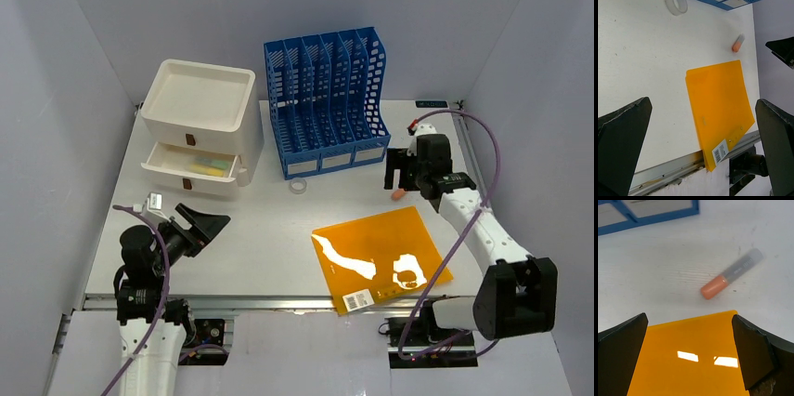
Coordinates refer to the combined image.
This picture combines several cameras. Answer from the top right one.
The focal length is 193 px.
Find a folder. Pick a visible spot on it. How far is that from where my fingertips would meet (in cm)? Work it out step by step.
Where the fingertips would meet: pixel (702, 101), depth ≈ 14.9 cm
Folder: pixel (720, 108), depth ≈ 54.8 cm
Ahead = object depth - fingertip depth = 54.8 - 14.9 = 39.9 cm
Right of the fingertips ≈ 3.8 cm
Down from the fingertips ≈ 6.3 cm
Straight-line distance = √(ahead² + right² + down²) = √(39.9² + 3.8² + 6.3²) = 40.6 cm
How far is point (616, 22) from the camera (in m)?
0.31
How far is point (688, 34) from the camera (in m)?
0.46
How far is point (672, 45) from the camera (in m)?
0.41
